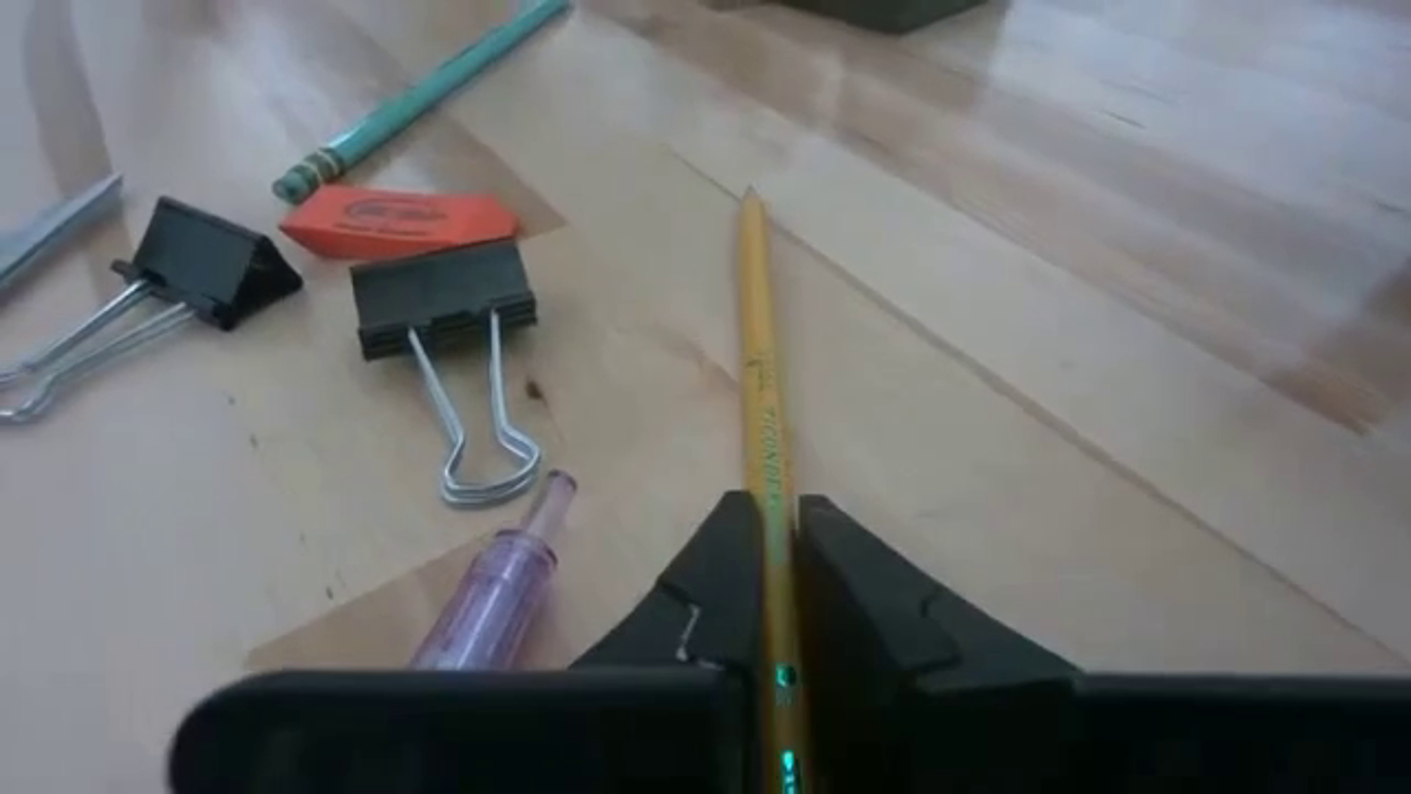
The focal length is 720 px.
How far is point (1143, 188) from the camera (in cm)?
18.7
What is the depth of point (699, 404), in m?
0.14
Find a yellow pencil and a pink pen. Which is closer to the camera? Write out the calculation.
Yellow pencil: pixel (755, 376), depth: about 14.3 cm
Pink pen: pixel (488, 601), depth: about 10.6 cm
Depths: 10.6 < 14.3
Closer to the camera: pink pen
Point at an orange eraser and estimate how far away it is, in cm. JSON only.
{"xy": [397, 219], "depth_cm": 17.6}
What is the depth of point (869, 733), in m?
0.07
